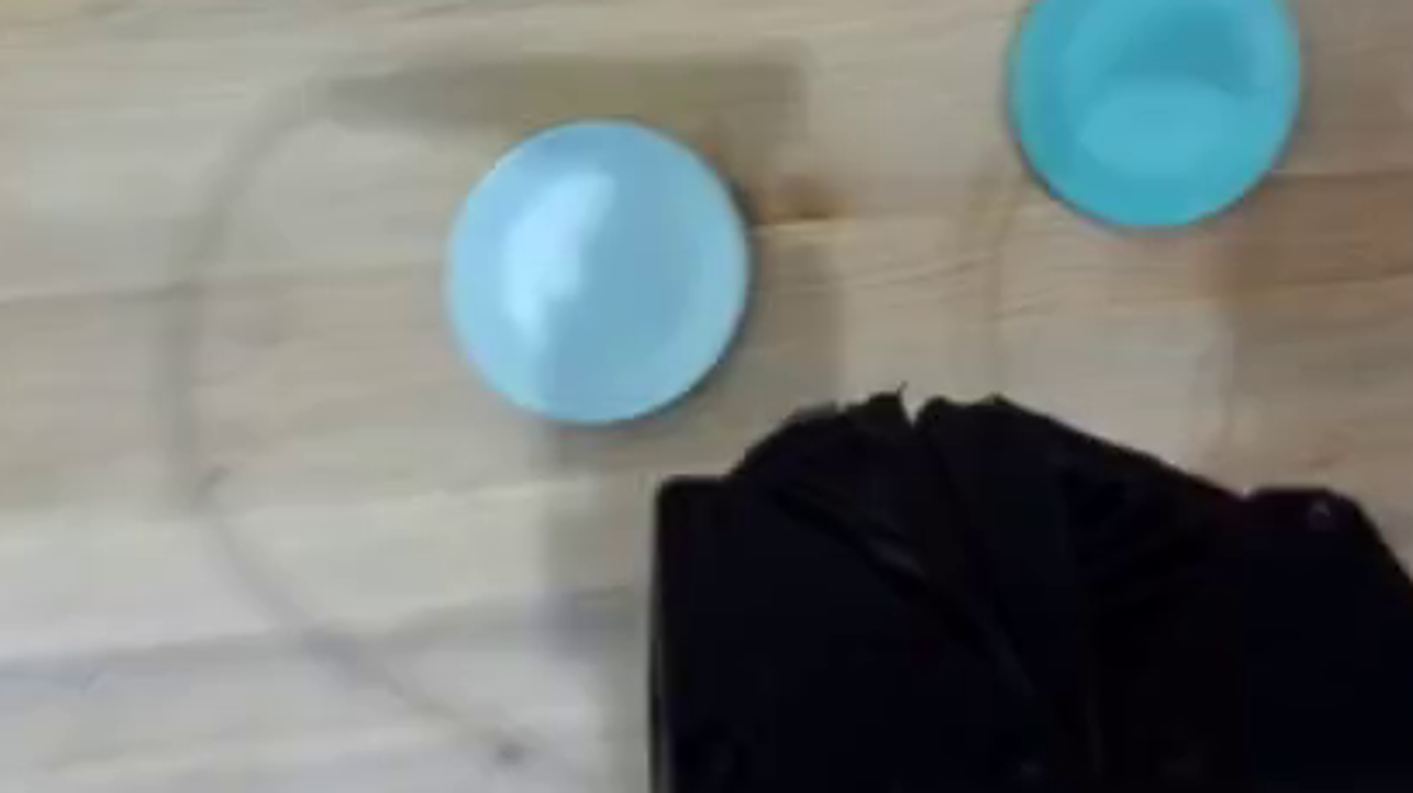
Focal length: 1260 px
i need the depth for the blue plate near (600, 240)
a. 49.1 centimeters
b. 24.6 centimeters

a. 49.1 centimeters

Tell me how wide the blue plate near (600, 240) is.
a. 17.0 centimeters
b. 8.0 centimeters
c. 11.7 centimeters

c. 11.7 centimeters

